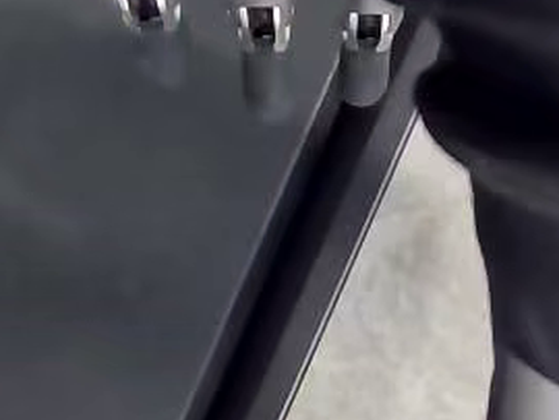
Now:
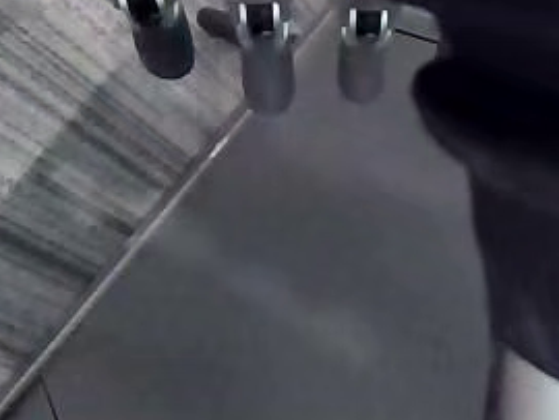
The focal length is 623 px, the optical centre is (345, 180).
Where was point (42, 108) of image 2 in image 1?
out of view
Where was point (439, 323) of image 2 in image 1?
[211, 51]
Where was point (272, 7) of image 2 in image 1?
on the gripper
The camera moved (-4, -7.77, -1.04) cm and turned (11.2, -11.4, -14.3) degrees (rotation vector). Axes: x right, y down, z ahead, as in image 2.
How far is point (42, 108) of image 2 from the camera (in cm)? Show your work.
In image 1: out of view, so can't triangulate
Estimated depth: about 65.4 cm
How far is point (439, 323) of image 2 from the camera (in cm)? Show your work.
In image 1: (211, 51)
Lens distortion: small
With the camera's turn undone = (211, 51) rotated by (-11.2, 11.4, 14.3) degrees = (357, 162)
Shift in y = 162 - 323 = -161 px
Pixels from centre = 162 - 180 = -18 px
Depth = (focal length * move down - pixels from centre * move ahead) / shift = (623 * (-7.77) - (-18) * (-1.04)) / (-161) = (-4840.71 - 18.72) / (-161) = -4859.43 / (-161) = 30.2 cm
